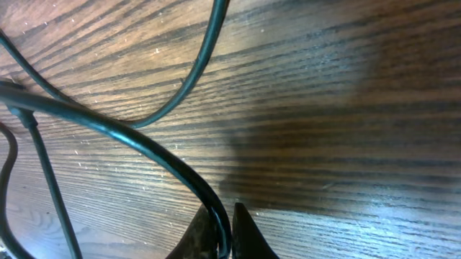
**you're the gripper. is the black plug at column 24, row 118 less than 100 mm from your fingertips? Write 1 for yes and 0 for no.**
0

